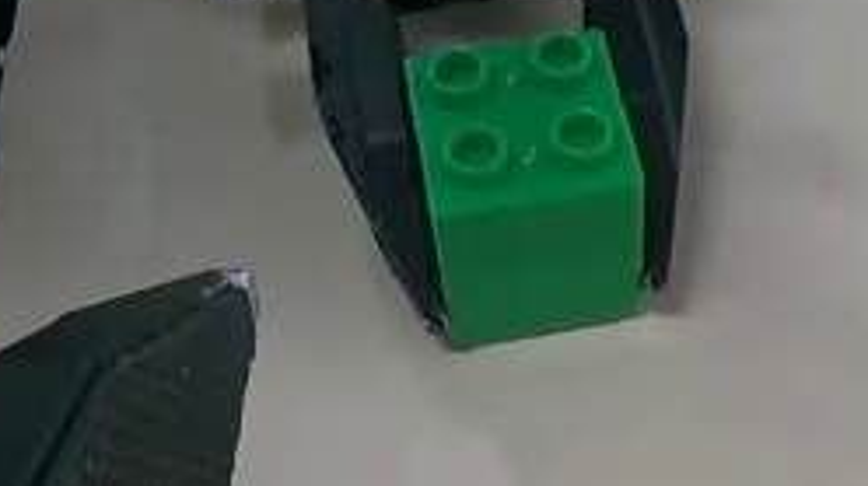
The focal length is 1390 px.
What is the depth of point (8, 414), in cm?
7.2
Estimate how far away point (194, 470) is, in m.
0.09
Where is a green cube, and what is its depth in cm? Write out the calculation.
Position in the image: (530, 155)
Opposite edges: (510, 43), (558, 329)
Size in the image = √((558 - 510)² + (329 - 43)²) = 290 px
Real size ≈ 4.5 cm
Distance from the camera = focal length · real size / size in the image = 1390 · 4.5 / 290 = 21.6 cm
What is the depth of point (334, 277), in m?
0.23
